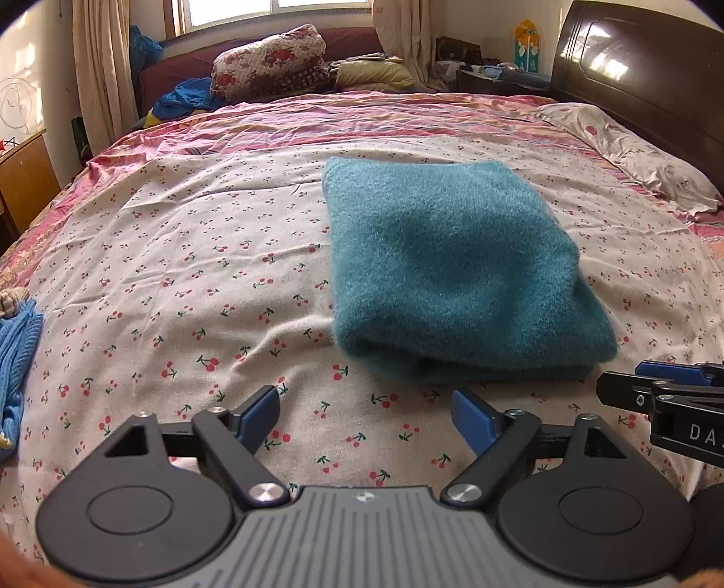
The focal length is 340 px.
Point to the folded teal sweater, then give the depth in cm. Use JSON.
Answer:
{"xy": [453, 272], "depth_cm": 21.1}

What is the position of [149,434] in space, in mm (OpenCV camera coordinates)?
(-60, 33, 75)

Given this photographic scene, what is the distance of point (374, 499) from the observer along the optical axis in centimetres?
6.0

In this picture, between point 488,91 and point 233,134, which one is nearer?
point 233,134

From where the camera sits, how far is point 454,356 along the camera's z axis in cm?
19.1

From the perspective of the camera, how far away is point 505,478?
66mm

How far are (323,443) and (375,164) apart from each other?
0.255 meters

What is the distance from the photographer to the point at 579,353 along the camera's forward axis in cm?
19.5

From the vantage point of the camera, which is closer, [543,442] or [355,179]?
[543,442]

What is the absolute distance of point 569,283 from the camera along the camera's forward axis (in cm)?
20.3

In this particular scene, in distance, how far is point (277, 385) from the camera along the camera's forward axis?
234 millimetres

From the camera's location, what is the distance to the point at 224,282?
0.292m

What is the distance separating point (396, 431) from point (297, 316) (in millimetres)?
122

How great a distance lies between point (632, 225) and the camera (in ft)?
1.344

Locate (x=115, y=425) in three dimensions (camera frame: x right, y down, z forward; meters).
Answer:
(-0.194, 0.086, 0.199)

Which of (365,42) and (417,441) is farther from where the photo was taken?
(365,42)

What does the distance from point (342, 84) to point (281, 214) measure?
1.404m

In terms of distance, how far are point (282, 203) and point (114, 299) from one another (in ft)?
0.800
